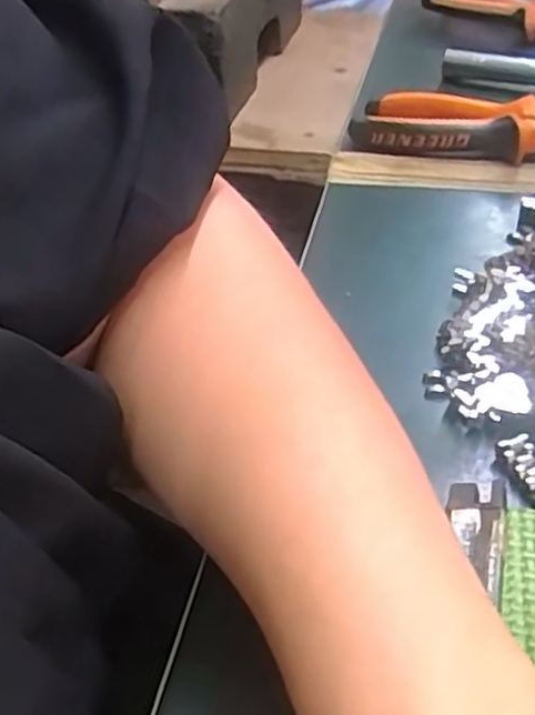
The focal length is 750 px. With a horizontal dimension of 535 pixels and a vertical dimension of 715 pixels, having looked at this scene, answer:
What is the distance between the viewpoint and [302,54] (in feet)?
2.277

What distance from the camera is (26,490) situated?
0.168 m

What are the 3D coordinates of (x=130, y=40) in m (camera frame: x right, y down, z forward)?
(-0.039, -0.092, 0.229)

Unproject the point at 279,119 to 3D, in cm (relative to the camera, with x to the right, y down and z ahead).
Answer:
(1.0, -17.8, 58.1)

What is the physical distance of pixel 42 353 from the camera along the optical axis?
19.3 centimetres

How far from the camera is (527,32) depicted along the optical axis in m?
0.660

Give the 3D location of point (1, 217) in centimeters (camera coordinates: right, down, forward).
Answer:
(-6.7, -3.5, 19.7)

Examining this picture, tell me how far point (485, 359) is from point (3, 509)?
209 millimetres

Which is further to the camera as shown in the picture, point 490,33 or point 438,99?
point 490,33

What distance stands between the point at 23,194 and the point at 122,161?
33 mm

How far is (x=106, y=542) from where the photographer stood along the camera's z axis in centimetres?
19.7

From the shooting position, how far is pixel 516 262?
0.372 meters

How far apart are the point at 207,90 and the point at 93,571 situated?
0.492ft

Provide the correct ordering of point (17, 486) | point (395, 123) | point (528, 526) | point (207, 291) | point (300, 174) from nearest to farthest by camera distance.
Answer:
point (17, 486)
point (207, 291)
point (528, 526)
point (395, 123)
point (300, 174)

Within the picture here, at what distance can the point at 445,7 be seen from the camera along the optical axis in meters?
0.692

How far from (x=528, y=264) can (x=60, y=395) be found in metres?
0.257

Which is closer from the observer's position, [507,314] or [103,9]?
[103,9]

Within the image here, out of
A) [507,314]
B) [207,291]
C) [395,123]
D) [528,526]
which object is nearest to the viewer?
[207,291]

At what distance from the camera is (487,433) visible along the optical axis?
11.64 inches

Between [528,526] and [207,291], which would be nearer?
[207,291]

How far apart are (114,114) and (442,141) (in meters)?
0.296

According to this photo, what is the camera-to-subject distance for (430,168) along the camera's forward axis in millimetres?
476
